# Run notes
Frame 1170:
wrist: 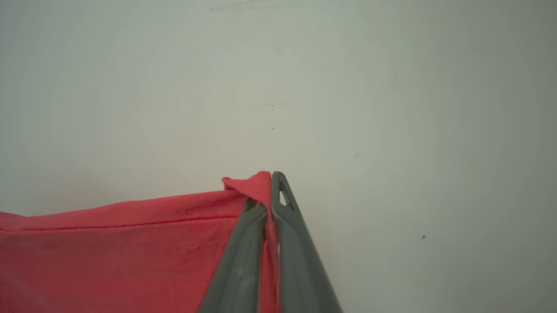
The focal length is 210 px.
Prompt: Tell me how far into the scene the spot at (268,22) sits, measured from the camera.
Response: Around 12.5 in.

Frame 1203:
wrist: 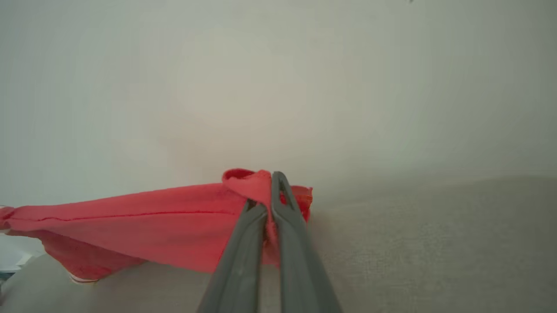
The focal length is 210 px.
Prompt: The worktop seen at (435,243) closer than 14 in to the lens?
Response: Yes.

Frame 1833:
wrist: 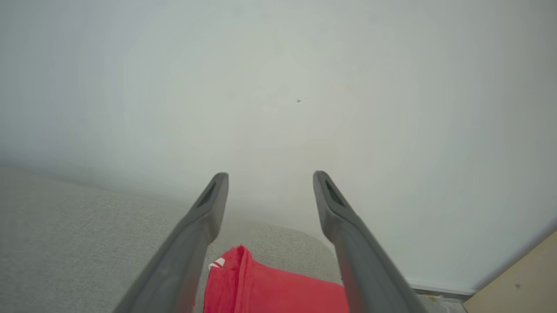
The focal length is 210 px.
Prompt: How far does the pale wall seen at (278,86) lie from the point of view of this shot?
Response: Around 16.1 in.

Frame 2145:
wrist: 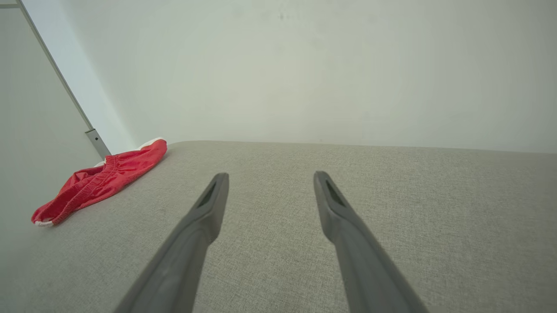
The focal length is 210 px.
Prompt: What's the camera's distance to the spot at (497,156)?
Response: Around 11.1 in.

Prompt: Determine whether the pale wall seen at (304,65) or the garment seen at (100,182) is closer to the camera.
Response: The garment.

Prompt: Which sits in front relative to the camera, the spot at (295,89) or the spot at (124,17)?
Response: The spot at (295,89).

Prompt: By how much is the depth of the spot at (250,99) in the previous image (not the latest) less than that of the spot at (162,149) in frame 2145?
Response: 2.9 in.

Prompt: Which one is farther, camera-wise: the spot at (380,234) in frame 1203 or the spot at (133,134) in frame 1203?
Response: The spot at (133,134) in frame 1203.

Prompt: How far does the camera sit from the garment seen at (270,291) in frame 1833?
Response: Around 10.2 in.

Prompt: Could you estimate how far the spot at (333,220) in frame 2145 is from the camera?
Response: Around 3.2 in.

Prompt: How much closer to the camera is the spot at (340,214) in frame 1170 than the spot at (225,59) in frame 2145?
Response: 9.7 in.

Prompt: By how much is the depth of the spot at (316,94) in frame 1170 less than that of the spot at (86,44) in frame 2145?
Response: 21.3 in.

